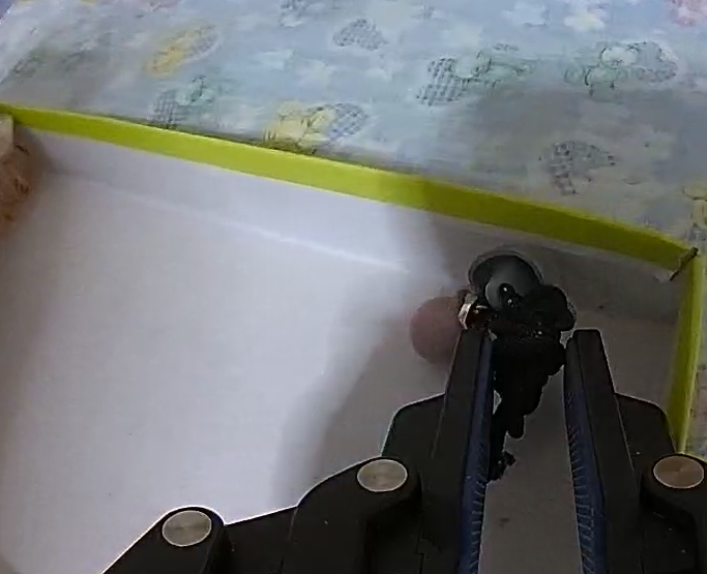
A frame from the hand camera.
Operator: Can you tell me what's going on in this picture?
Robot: A black two-jawed gripper reaches into a shallow, white-lined box on a patterned cloth, towards a dark, lumpy object with a pinkish round thing beside it.
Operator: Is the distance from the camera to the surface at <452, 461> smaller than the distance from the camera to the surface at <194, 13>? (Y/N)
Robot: Y.
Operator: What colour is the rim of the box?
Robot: The rim is a bright yellow-green.
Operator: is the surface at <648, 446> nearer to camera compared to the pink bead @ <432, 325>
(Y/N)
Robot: Y.
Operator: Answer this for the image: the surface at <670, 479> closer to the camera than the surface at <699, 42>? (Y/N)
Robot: Y.
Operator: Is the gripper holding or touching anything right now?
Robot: Its open jaws are around part of a dark, lumpy object, but it isn't clear whether they are touching it.
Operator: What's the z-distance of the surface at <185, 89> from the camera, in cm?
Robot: 23.7
